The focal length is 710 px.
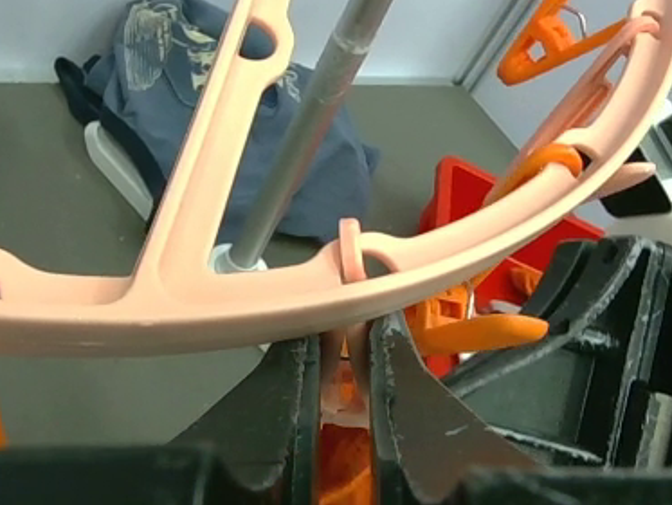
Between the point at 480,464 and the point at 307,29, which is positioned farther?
the point at 307,29

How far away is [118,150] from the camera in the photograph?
0.592 metres

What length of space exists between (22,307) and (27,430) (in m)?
0.389

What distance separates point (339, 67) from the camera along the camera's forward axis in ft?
1.341

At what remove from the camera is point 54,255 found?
532 mm

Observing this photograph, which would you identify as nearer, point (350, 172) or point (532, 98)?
point (350, 172)

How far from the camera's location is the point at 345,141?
0.662 m

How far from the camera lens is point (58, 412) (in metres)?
0.456

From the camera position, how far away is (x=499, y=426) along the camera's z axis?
238 millimetres

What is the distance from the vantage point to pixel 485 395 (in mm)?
237

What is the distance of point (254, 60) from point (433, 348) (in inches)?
2.68

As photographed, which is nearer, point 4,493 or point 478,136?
point 4,493

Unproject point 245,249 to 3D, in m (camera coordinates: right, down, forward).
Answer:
(-0.068, -0.002, 0.532)

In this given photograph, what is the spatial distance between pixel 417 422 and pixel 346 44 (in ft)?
1.117

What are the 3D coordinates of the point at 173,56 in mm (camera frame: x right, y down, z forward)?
(-147, -178, 635)

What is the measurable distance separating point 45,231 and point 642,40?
18.55 inches

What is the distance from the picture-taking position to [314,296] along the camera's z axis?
0.113m
